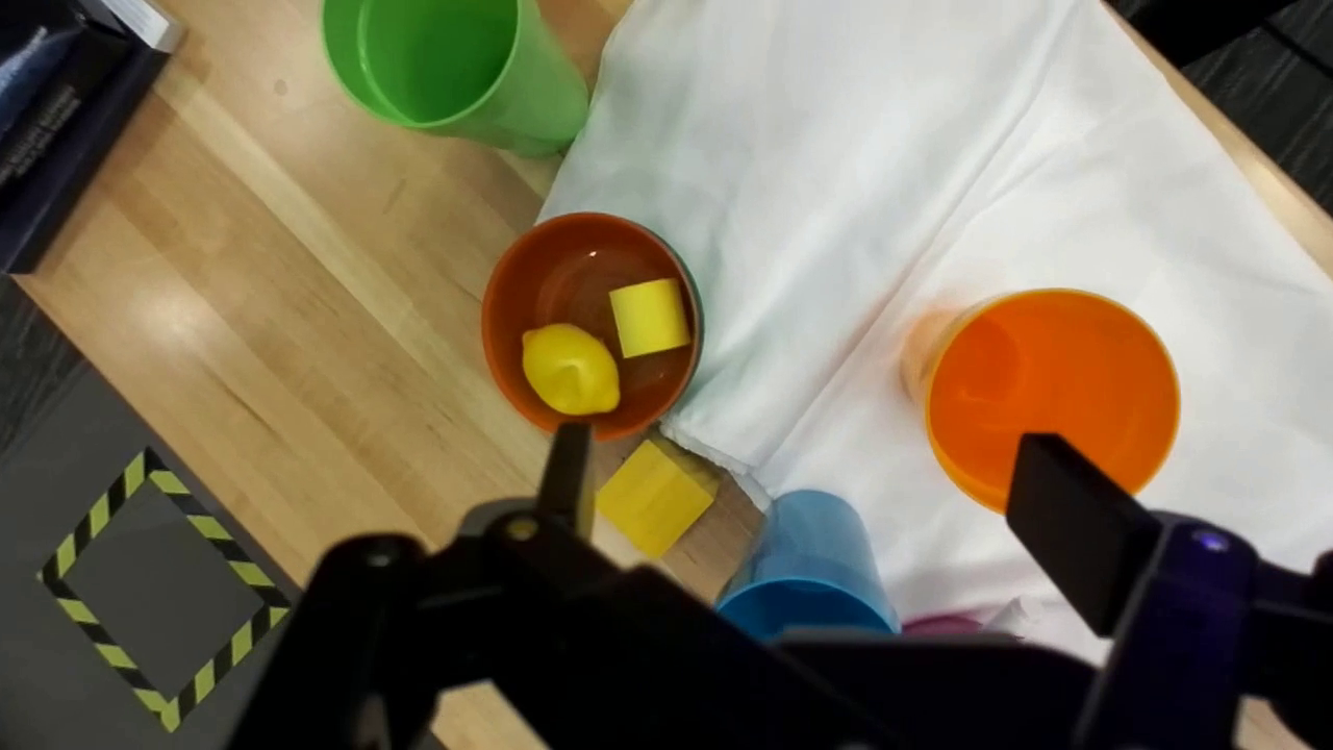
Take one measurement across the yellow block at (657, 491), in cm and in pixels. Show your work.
Real size ≈ 5.1 cm
Edges: (624, 461), (693, 524)
Apparent size = √((693 - 624)² + (524 - 461)²) = 93 px
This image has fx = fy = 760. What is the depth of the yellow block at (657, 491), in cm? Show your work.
Depth = focal length · real size / apparent size = 760 · 5.1 / 93 = 41.7 cm
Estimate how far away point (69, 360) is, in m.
1.747
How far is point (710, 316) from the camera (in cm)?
44.0
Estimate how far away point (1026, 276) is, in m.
0.413
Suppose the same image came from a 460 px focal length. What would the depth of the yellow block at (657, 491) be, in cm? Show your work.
Depth = focal length · real size / apparent size = 460 · 5.1 / 93 = 25.2 cm
